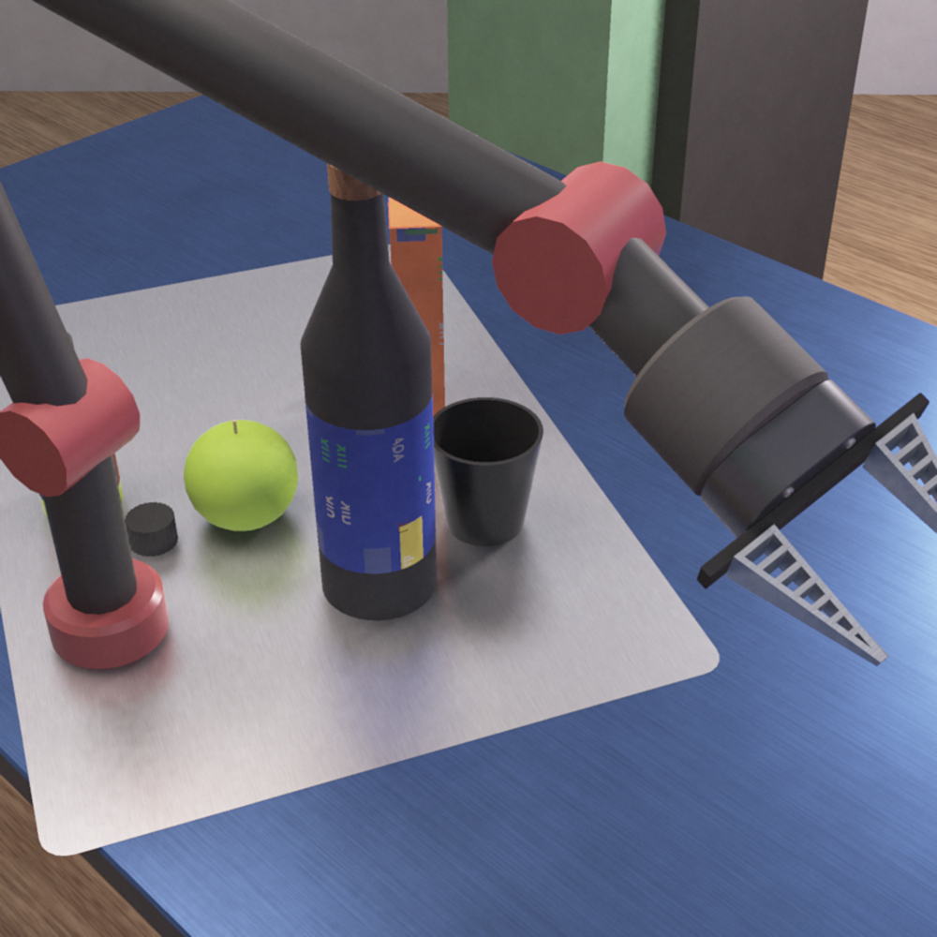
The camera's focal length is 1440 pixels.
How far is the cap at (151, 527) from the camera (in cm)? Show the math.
Physical span ≈ 3.7 cm
Edge pixels: (146, 503), (157, 555)
Apparent span = sqrt((157 - 146)^2 + (555 - 503)^2) = 53 px
Distance = focal length * physical span / apparent span = 1440 * 3.7 / 53 = 100.5 cm
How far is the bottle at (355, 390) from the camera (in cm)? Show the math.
Physical span ≈ 7.3 cm
Edge pixels: (305, 393), (431, 388)
Apparent span = sqrt((431 - 305)^2 + (393 - 388)^2) = 126 px
Distance = focal length * physical span / apparent span = 1440 * 7.3 / 126 = 83.4 cm
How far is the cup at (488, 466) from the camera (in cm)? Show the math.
Physical span ≈ 10.1 cm
Edge pixels: (488, 397), (488, 545)
Apparent span = 545 - 397 = 148 px
Distance = focal length * physical span / apparent span = 1440 * 10.1 / 148 = 98.3 cm
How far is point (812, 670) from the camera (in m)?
0.885
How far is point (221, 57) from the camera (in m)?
0.632
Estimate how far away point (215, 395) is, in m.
1.124
